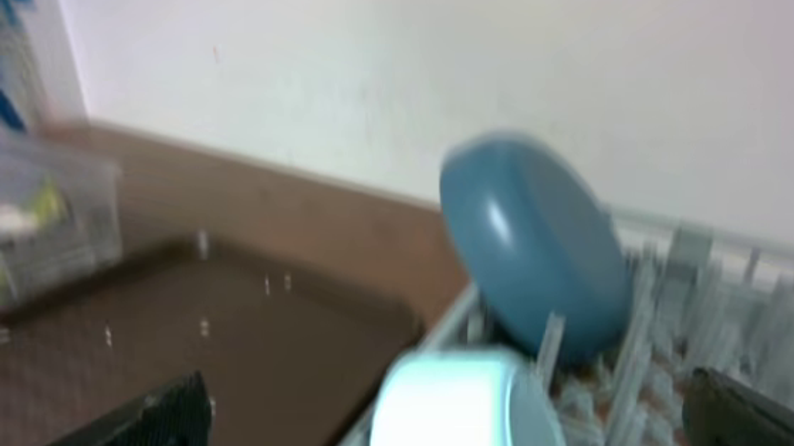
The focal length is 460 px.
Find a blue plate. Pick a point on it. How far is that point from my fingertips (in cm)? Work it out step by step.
Where the fingertips would meet: at (448, 410), depth ≈ 9.5 cm
Blue plate: at (529, 223), depth ≈ 30.2 cm
Forward = object depth - fingertip depth = 30.2 - 9.5 = 20.7 cm
Right of the fingertips ≈ 5.2 cm
Down from the fingertips ≈ -4.6 cm
Distance = √(forward² + right² + down²) = √(20.7² + 5.2² + (-4.6)²) = 21.8 cm
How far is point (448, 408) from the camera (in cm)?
17.8
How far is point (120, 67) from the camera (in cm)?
81.8
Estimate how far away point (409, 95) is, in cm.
62.8
